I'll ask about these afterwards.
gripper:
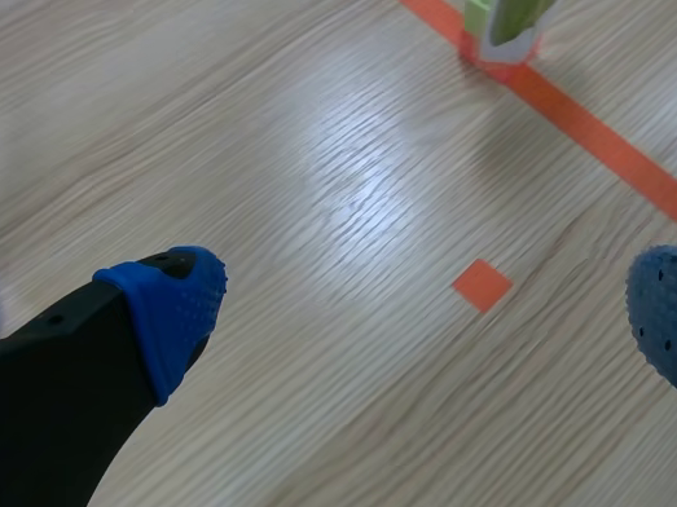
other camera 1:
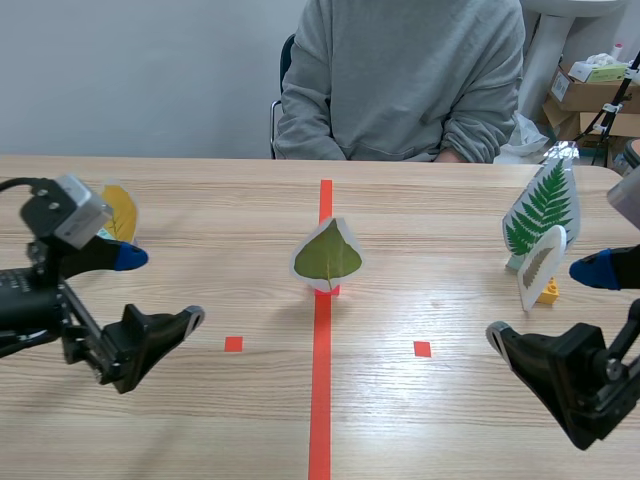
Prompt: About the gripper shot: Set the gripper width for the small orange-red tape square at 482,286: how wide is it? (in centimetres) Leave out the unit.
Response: 2.0

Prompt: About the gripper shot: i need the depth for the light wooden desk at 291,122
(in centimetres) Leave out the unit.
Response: 26.7

